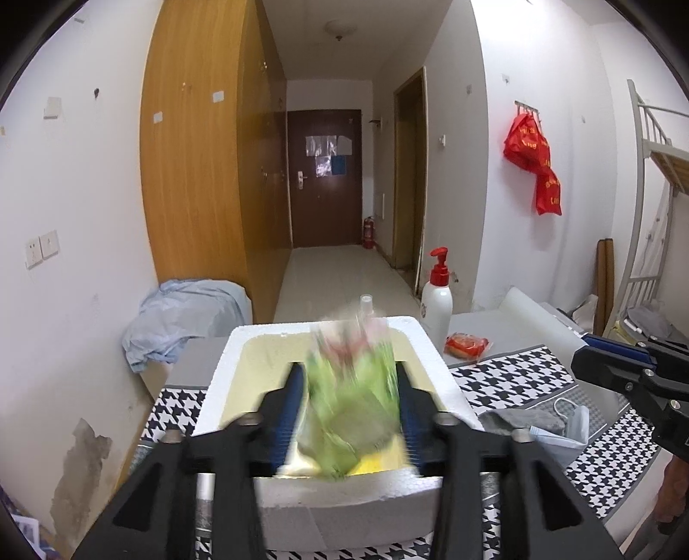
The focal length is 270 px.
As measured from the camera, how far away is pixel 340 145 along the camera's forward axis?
3.304m

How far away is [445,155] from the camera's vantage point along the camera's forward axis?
5.076 ft

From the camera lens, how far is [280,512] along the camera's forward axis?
0.319 ft

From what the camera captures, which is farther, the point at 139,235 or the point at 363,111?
the point at 363,111

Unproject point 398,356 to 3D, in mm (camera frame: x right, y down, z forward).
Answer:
(48, 53, 237)

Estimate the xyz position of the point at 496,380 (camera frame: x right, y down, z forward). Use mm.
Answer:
(253, 136, 381)

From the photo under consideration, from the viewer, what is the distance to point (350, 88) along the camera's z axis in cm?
291.6

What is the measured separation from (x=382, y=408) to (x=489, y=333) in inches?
19.93

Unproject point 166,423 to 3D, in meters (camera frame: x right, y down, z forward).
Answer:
(-0.272, 0.187, 0.298)

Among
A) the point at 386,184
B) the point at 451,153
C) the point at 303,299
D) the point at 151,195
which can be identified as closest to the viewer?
the point at 151,195

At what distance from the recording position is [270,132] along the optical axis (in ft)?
6.426

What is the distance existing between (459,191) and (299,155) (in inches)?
104.71

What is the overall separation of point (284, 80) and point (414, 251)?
2.865m

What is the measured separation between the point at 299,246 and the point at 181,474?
13.059 feet

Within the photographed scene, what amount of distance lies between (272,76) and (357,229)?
2524 millimetres

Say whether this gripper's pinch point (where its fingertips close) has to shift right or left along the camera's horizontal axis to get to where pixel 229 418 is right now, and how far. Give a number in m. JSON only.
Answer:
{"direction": "left", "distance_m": 0.079}

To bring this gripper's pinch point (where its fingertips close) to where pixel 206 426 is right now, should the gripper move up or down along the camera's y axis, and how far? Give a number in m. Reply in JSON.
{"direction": "down", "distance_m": 0.046}

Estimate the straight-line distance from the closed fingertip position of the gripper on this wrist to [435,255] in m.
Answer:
0.264

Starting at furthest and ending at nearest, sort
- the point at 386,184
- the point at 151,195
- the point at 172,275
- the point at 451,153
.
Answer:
the point at 386,184, the point at 451,153, the point at 172,275, the point at 151,195

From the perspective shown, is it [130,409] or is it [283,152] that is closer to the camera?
[130,409]

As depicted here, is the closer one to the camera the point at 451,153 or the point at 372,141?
the point at 451,153

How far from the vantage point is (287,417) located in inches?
3.25

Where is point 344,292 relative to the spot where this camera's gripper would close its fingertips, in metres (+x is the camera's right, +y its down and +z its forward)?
(-0.022, -0.097, 2.323)

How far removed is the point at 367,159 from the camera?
3436mm

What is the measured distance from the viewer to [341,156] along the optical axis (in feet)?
11.099

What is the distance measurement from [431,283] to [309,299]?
2.021 metres

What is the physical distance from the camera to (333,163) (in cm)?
341.5
